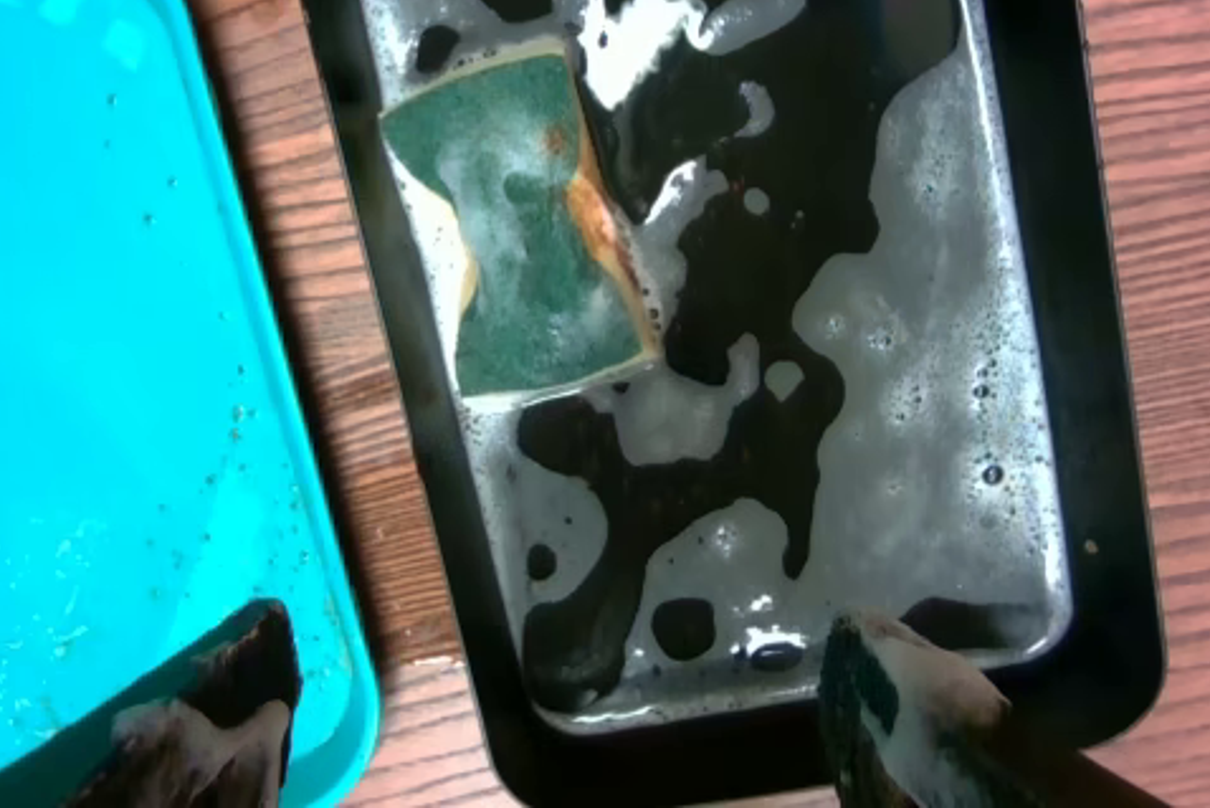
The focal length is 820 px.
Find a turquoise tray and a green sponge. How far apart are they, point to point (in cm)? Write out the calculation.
Turquoise tray: at (36, 479), depth: about 27.4 cm
Green sponge: at (487, 135), depth: about 21.5 cm
Difference in the image plane: about 18.6 cm
Depth difference = 27.4 - 21.5 = 5.9 cm
Straight-line distance = sqrt(difference in the image plane^2 + depth difference^2) = sqrt(18.6^2 + 5.9^2) = 19.5 cm
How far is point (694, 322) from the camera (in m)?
0.246
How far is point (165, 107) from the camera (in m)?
0.254
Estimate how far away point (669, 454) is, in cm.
25.2
